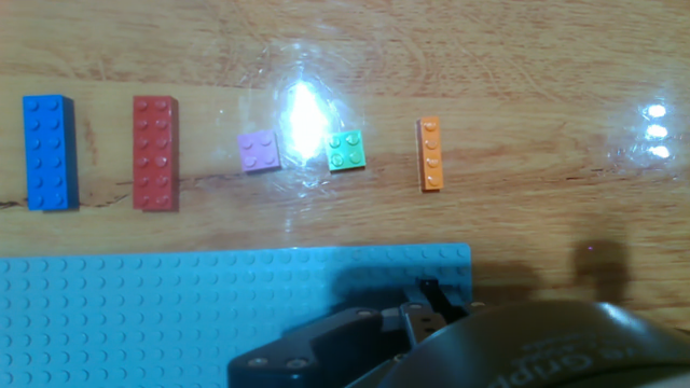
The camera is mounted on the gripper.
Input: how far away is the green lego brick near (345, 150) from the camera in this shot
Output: Roughly 21.3 cm
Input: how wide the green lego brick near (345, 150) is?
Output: Roughly 1.6 cm
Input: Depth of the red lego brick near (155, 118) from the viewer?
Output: Roughly 20.8 cm
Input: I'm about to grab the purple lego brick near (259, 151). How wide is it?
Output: Roughly 1.6 cm
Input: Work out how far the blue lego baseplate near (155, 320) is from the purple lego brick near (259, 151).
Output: Roughly 8.6 cm
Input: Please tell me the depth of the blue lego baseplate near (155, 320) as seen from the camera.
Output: Roughly 21.2 cm
